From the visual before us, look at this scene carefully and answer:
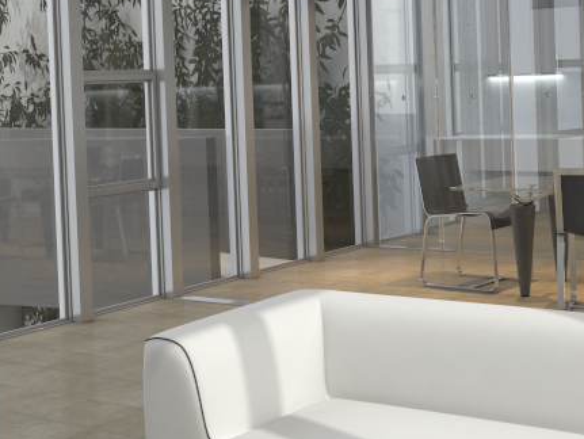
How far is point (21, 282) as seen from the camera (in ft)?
24.8

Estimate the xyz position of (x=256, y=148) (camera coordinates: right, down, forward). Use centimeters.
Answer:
(-28, -57, 950)

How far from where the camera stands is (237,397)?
4.02 m

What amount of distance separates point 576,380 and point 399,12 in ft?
22.7

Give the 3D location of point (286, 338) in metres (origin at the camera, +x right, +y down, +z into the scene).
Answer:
(-0.02, 0.41, 4.29)

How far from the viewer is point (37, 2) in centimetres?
753

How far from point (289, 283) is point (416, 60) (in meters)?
2.51

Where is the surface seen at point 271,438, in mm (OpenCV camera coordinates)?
(-66, 691, 3898)

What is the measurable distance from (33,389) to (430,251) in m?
4.97

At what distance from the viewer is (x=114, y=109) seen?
816 centimetres

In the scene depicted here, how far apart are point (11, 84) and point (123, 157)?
1.12m

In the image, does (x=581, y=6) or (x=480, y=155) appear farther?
(x=480, y=155)

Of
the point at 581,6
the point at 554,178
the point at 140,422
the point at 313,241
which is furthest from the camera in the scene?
the point at 313,241

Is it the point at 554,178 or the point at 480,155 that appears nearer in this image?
the point at 554,178

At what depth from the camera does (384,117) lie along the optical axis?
10618 millimetres

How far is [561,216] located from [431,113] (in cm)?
307

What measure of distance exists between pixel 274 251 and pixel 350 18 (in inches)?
90.1

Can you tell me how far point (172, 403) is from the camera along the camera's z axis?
3.93 meters

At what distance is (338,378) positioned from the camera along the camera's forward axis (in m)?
4.39

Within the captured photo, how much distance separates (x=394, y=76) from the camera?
10.5 meters

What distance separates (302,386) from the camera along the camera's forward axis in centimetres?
431

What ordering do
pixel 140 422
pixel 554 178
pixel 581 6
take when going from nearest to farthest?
1. pixel 140 422
2. pixel 554 178
3. pixel 581 6

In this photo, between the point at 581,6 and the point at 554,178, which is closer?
the point at 554,178
